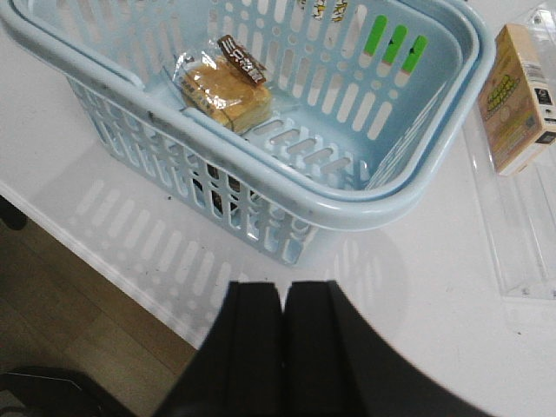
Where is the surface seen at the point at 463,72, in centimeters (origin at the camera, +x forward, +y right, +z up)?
(29.6, 12.9, 8.6)

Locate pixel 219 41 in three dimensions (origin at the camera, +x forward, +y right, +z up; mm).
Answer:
(444, -58, 162)

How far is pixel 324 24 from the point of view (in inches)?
15.53

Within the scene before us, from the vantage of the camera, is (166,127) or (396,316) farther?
(396,316)

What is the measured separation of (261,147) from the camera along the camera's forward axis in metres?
0.462

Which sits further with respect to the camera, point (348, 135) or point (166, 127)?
point (348, 135)

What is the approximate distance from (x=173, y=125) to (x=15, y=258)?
3.741 ft

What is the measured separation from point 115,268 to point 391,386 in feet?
1.168

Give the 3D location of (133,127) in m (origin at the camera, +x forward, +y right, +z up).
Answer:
(0.335, -0.111, 0.055)

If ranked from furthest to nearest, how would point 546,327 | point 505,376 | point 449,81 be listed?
point 546,327 → point 505,376 → point 449,81

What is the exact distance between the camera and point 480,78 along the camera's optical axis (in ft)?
0.966

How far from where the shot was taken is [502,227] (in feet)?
1.504

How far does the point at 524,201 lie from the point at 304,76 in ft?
0.918

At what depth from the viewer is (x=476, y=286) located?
42.1 cm

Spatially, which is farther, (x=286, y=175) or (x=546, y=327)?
(x=546, y=327)

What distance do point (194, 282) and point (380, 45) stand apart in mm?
268

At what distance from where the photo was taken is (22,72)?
481 millimetres

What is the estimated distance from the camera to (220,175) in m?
0.303

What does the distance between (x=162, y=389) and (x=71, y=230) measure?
30.88 inches

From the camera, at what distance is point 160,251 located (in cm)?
39.7

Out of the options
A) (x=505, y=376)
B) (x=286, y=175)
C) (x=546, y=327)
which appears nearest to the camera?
(x=286, y=175)

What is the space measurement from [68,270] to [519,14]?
45.57 inches

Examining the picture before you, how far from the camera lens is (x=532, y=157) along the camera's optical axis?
1.494 feet
